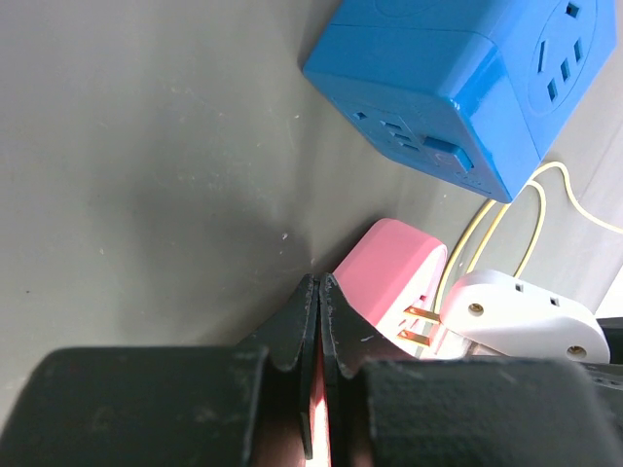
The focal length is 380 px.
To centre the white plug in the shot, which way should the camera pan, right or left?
Right
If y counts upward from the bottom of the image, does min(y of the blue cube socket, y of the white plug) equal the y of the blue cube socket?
No
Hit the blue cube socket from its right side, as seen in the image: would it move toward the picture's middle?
Yes
